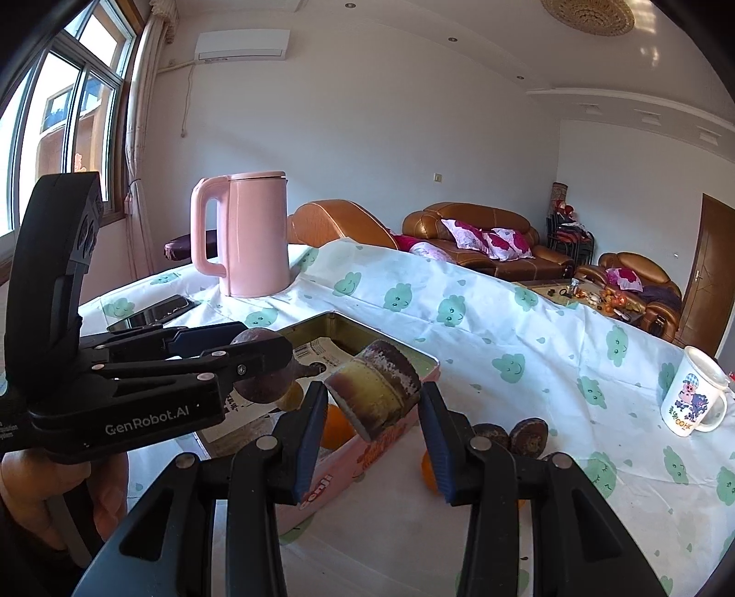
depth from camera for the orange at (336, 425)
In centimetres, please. 19.7 centimetres
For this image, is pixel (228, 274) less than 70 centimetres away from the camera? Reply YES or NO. YES
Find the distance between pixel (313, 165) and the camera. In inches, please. 85.9 inches
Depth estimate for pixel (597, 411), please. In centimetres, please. 23.7 centimetres
